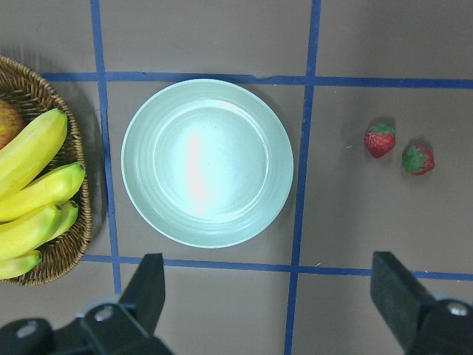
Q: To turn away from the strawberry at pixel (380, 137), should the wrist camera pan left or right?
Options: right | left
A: left
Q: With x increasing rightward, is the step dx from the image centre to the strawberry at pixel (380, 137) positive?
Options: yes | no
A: yes
